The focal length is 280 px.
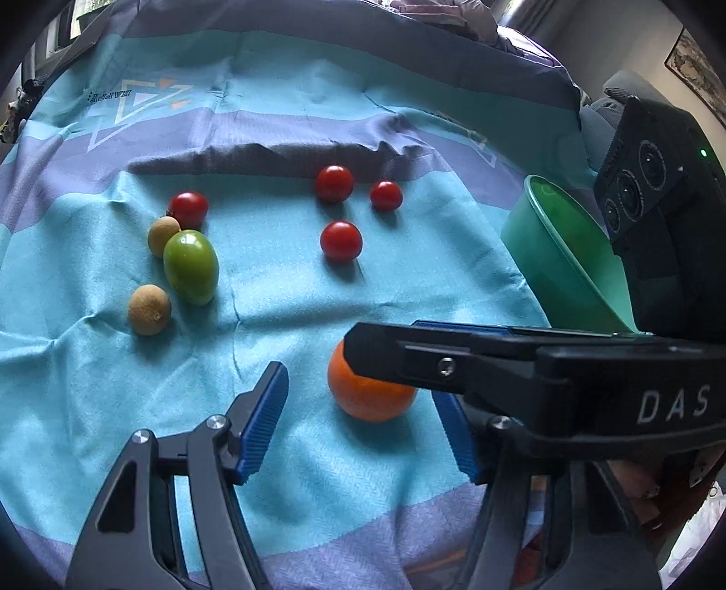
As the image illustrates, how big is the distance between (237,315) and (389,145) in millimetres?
208

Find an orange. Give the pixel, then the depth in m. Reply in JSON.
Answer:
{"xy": [368, 395], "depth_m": 0.114}

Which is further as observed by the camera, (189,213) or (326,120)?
(326,120)

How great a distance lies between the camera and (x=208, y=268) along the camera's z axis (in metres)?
0.132

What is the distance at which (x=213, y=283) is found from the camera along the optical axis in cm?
13.6

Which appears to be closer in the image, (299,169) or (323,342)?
(323,342)

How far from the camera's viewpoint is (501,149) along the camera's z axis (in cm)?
51.4

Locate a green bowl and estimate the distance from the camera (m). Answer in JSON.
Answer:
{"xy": [558, 254], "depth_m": 0.169}

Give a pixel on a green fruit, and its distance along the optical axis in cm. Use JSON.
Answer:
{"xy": [191, 267], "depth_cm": 12.6}

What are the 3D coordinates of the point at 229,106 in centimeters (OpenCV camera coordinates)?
(-16.9, -24.0, 25.9)

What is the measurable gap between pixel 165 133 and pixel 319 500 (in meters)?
0.342

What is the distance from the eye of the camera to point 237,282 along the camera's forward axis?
0.520 feet

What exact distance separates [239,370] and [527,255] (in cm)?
22.6

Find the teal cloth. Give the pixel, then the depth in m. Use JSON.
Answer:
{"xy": [295, 477], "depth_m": 0.107}

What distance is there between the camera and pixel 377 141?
9.48 inches

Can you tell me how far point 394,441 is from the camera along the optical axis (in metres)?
0.135

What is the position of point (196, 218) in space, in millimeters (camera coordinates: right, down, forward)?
(-114, -54, 159)

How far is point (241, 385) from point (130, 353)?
66 mm

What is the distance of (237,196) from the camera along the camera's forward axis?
18.8 cm

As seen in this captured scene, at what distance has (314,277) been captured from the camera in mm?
178

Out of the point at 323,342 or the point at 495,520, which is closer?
the point at 495,520
